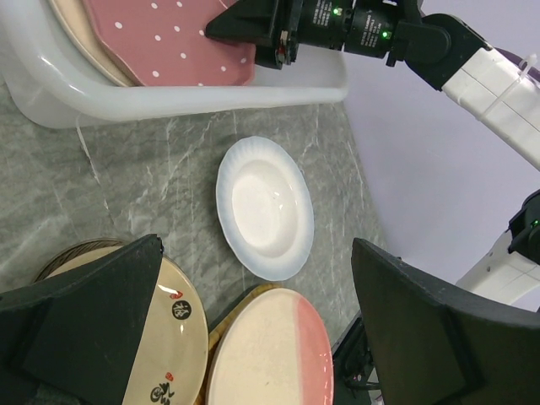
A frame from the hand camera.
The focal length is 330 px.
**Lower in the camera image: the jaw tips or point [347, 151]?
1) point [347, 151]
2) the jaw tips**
2)

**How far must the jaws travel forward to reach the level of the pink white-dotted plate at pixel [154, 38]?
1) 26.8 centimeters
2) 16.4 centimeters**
1)

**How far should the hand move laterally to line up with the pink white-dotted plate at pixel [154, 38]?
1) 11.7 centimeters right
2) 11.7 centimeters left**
2)

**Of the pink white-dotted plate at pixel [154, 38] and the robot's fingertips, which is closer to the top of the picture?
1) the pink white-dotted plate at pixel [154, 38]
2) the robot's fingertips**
1)

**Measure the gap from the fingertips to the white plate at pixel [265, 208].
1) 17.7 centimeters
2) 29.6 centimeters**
2)

